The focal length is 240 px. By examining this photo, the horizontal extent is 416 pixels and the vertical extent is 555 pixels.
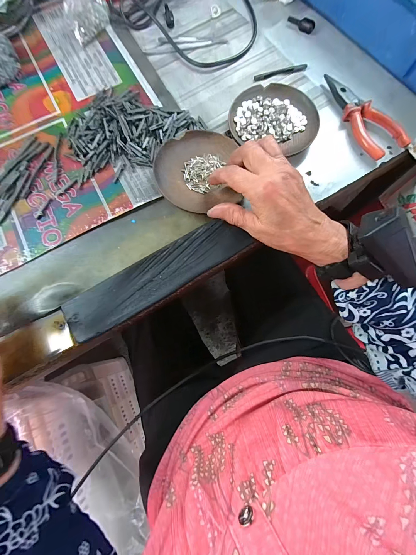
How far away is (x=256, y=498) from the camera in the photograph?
7.07 inches

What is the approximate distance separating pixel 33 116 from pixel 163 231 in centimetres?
26.0

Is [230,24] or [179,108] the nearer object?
[179,108]

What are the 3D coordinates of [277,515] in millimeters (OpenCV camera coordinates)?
(48, 165, 165)

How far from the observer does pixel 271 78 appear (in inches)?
13.50

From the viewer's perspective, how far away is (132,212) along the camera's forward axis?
29.1 centimetres

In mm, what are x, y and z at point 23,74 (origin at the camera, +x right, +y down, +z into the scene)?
(-276, -304, 355)

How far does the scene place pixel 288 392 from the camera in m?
0.269

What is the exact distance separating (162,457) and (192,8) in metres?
0.682

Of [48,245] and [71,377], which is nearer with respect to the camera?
[48,245]

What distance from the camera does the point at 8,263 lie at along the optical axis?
275 mm

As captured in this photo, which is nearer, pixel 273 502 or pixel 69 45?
pixel 273 502

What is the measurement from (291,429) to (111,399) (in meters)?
0.587

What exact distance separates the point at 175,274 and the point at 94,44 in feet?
1.294

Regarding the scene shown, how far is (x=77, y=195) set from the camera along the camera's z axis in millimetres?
299

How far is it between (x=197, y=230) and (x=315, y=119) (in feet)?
0.708

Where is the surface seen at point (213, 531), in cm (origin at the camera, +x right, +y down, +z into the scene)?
(0.5, 19.2, 17.9)

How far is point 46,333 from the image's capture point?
0.841ft

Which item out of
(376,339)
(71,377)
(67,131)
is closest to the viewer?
(376,339)

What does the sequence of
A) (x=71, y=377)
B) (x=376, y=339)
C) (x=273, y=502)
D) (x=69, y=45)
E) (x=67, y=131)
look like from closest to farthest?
1. (x=273, y=502)
2. (x=376, y=339)
3. (x=67, y=131)
4. (x=69, y=45)
5. (x=71, y=377)

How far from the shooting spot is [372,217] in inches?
7.76

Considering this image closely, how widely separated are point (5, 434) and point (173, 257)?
0.702 ft

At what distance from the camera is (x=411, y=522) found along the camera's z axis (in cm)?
13.1
